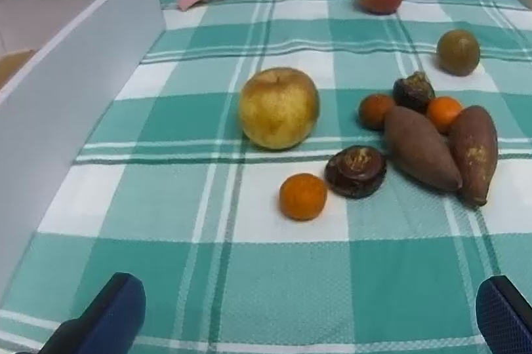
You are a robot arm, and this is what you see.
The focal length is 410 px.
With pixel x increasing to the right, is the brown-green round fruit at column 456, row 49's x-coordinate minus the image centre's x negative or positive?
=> positive
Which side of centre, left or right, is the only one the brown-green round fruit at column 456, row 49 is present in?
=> right
